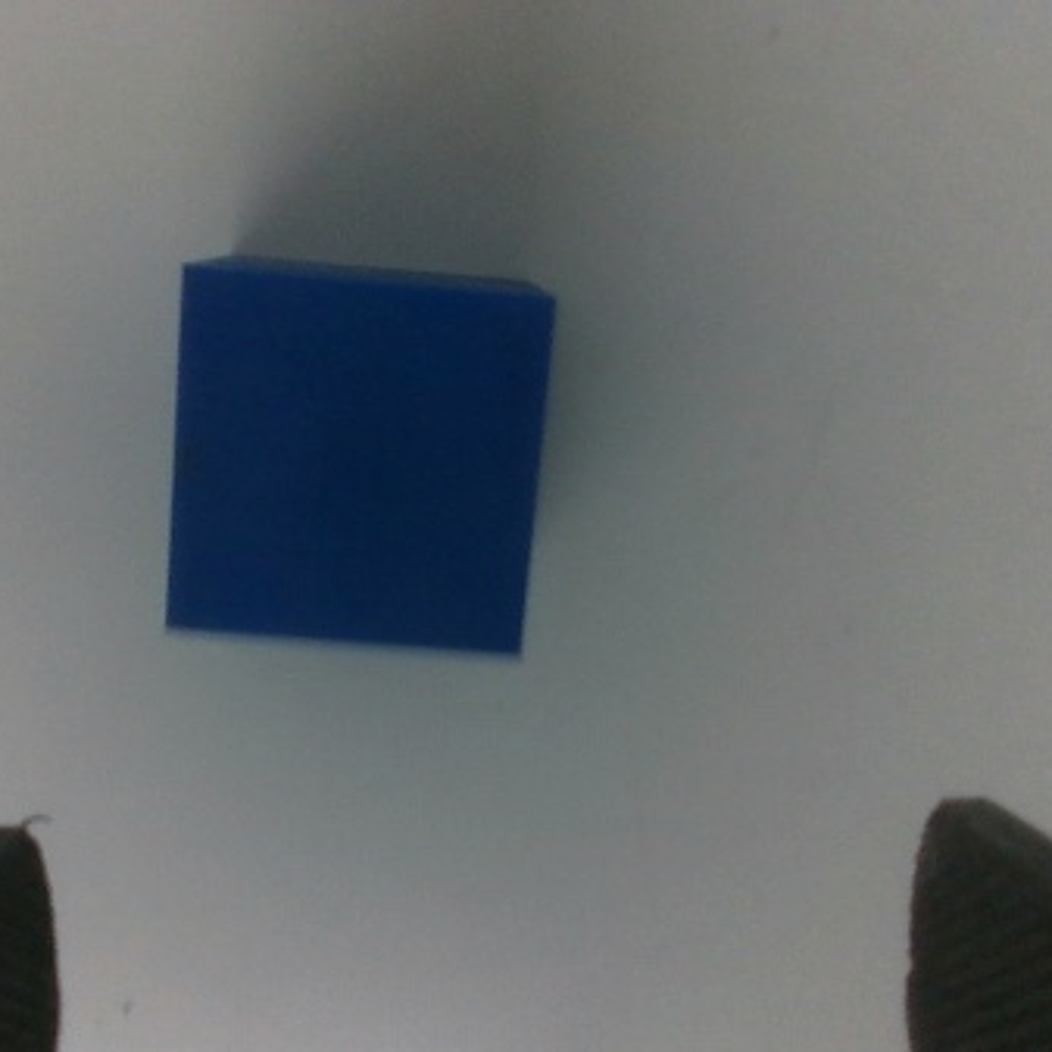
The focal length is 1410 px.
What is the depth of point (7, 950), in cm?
10.7
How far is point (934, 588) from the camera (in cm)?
24.8
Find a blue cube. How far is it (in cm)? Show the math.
Position in the image: (363, 373)
Edges: (343, 637), (370, 270)
Apparent span = sqrt((370 - 343)**2 + (637 - 270)**2) = 368 px
Actual span ~ 4.9 cm
Distance = focal length * actual span / apparent span = 1410 * 4.9 / 368 = 18.8 cm
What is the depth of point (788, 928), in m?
0.264
